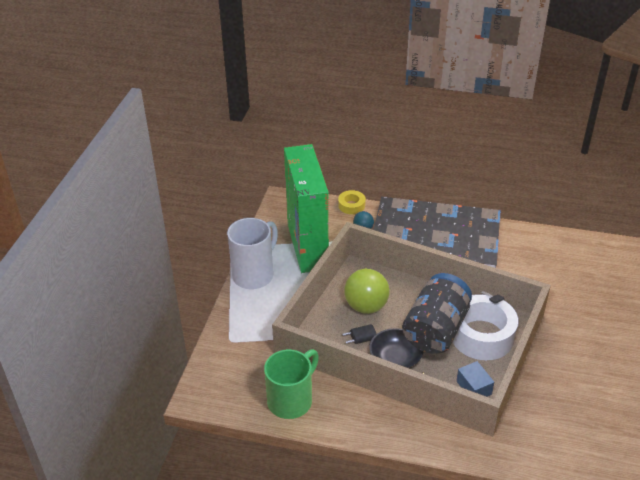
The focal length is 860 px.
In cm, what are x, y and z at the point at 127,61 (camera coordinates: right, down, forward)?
(-87.0, -80.7, 389.2)

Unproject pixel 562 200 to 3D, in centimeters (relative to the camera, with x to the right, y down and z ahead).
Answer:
(87.6, -14.3, 311.2)

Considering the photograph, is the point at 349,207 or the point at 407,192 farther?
the point at 407,192

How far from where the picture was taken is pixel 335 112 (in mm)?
3560

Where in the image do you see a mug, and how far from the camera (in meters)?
(290, 372), 1.444 meters

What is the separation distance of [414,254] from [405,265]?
3.9 centimetres

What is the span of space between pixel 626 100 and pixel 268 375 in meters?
2.611

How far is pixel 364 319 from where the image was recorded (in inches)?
61.82

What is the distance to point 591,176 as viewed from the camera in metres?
3.216

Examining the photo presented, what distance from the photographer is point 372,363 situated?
1.405 m

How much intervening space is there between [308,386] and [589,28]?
312.1cm

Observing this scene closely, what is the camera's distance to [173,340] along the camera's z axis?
87.96 inches

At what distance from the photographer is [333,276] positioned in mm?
1651

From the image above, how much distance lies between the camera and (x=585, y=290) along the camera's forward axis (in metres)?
1.625

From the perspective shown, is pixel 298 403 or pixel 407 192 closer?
pixel 298 403

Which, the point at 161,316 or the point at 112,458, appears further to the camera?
the point at 161,316

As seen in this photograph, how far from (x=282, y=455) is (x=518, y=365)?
1061 millimetres

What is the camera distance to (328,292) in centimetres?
162.3

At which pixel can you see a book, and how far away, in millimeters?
(442, 227), 1733 millimeters
